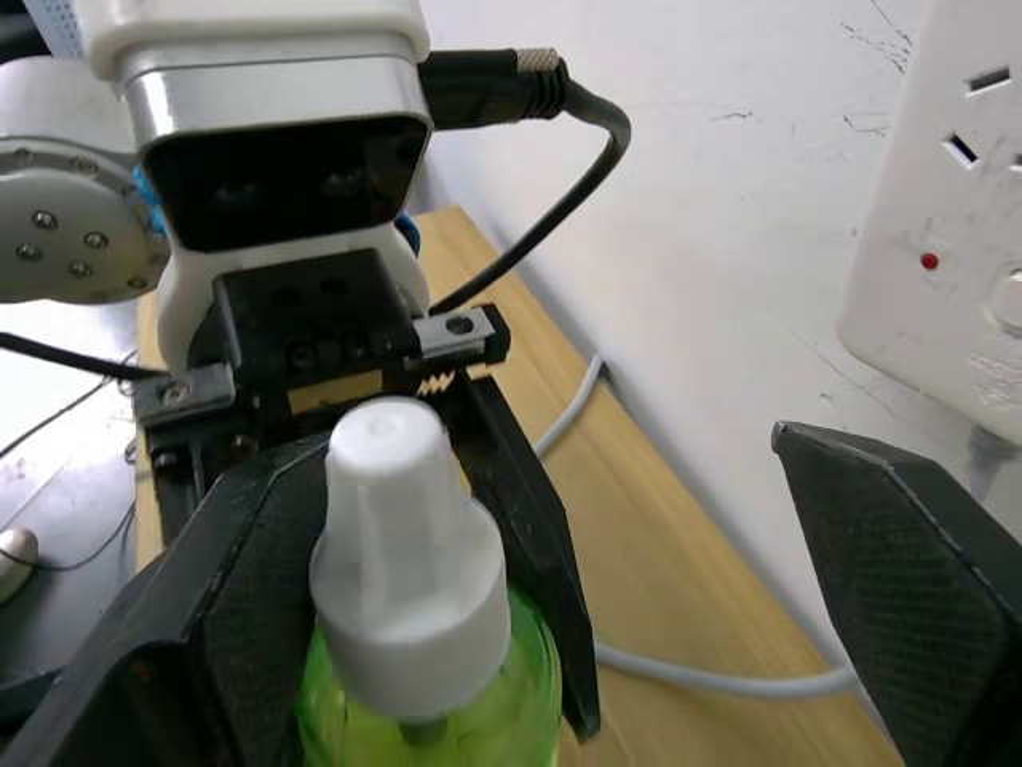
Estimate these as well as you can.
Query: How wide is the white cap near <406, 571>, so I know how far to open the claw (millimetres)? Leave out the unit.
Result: 24
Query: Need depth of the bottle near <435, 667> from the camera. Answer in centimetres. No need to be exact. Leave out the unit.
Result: 8
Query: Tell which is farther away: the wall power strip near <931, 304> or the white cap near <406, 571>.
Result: wall power strip
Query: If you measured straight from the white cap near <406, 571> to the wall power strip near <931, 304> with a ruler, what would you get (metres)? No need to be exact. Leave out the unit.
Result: 0.14
